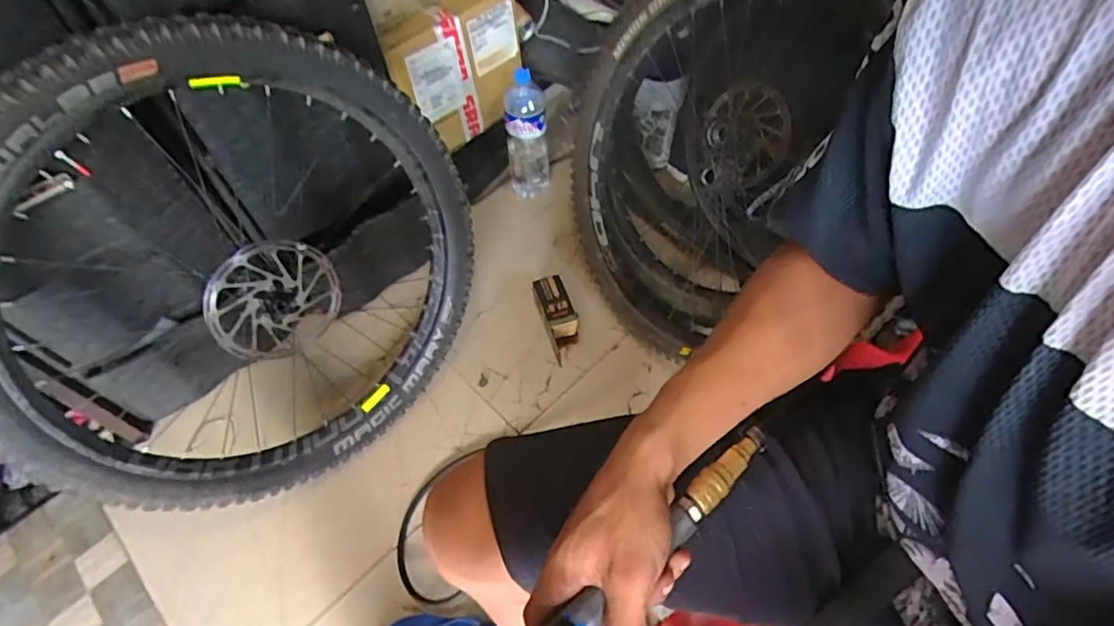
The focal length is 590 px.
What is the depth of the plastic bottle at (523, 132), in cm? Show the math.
Edges: (521, 67), (530, 198)
True size ≈ 28.8 cm
Apparent size = sqrt((530 - 521)^2 + (198 - 67)^2) = 131 px
Depth = focal length * true size / apparent size = 590 * 28.8 / 131 = 129.7 cm
